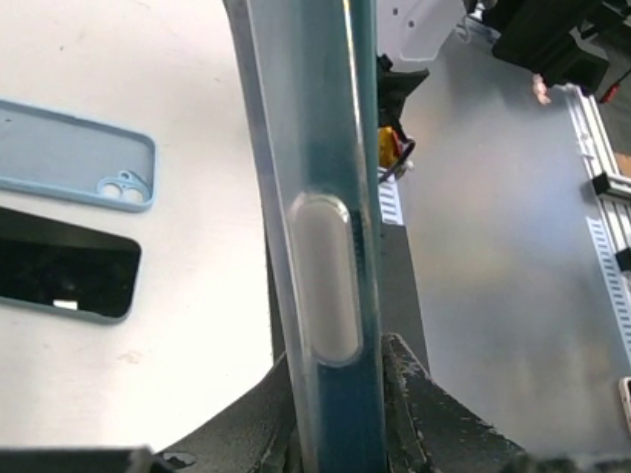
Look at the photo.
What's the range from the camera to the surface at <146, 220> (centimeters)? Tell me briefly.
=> Seen from the camera, the surface at <146, 220> lies at a depth of 50.9 centimeters.
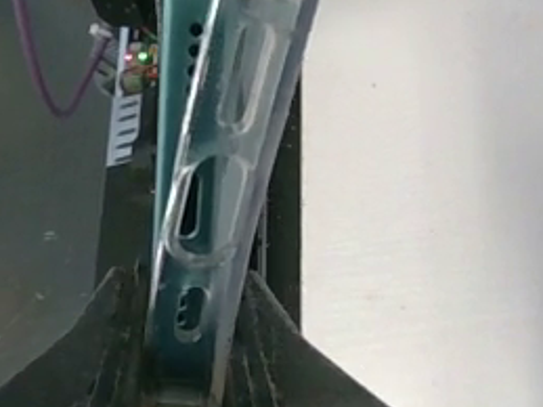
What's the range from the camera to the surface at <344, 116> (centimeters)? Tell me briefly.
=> Seen from the camera, the surface at <344, 116> lies at a depth of 52.1 centimeters.
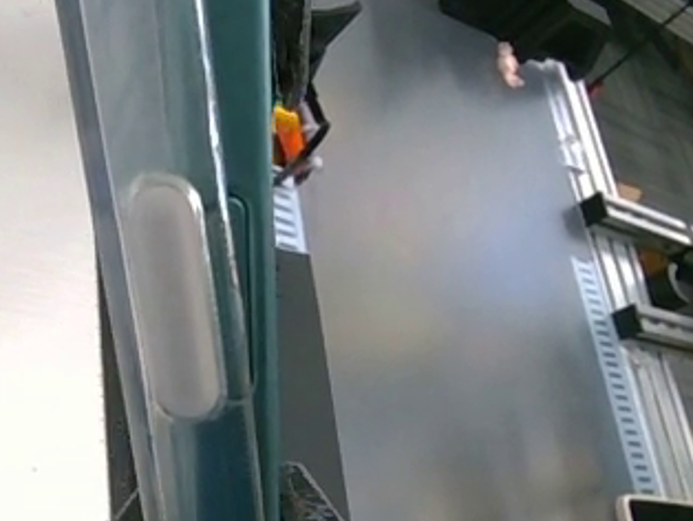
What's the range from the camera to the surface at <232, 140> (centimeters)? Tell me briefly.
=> Seen from the camera, the surface at <232, 140> lies at a depth of 6.9 centimeters.
